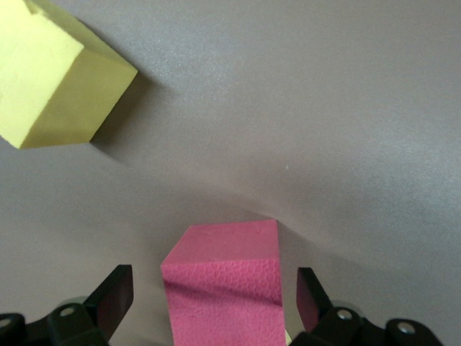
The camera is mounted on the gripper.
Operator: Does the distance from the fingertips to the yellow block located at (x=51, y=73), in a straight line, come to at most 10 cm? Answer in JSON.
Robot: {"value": false}
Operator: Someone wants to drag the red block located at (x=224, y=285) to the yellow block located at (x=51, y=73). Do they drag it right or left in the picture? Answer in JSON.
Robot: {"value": "left"}
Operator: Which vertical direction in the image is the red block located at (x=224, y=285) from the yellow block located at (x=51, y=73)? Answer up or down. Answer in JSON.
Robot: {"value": "down"}
